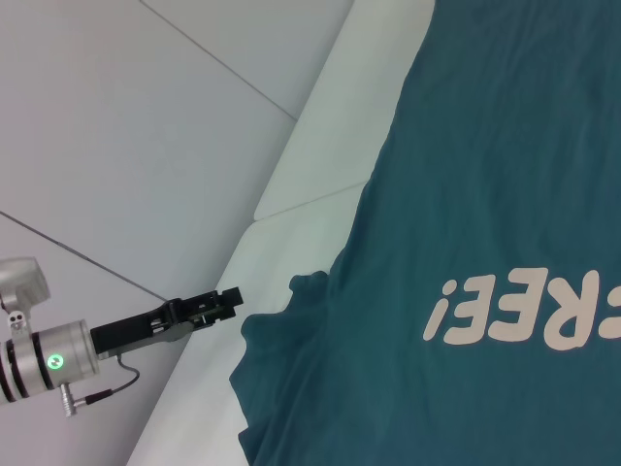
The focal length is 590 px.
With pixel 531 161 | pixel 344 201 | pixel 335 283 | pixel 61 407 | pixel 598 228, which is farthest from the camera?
pixel 61 407

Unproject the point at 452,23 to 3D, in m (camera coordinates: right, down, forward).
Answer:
(0.162, -0.251, 0.702)

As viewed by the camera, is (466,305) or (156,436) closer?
(466,305)

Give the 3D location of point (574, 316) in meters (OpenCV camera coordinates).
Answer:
(0.150, 0.046, 0.343)

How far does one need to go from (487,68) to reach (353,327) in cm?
28.6

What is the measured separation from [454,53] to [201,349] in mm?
504

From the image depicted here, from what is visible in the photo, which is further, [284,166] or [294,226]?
[284,166]

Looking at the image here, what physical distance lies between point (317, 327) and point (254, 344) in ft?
0.298

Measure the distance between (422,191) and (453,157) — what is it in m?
0.042

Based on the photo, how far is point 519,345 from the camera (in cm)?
36.4

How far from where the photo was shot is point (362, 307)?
0.528 meters

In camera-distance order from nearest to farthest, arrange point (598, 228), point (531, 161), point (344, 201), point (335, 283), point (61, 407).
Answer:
point (598, 228) → point (531, 161) → point (335, 283) → point (344, 201) → point (61, 407)

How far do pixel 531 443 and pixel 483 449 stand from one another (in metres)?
0.032

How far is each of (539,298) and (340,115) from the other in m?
0.554

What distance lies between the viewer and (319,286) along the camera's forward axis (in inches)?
24.04

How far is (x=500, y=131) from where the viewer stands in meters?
0.505

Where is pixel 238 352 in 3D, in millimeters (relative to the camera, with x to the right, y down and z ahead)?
(-94, 142, 710)

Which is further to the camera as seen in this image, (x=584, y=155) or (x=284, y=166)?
(x=284, y=166)

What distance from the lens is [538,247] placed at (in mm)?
397

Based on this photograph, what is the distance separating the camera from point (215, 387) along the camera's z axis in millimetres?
709

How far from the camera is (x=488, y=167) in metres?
0.491

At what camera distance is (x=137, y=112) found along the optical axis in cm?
90.2

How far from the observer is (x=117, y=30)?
897 mm
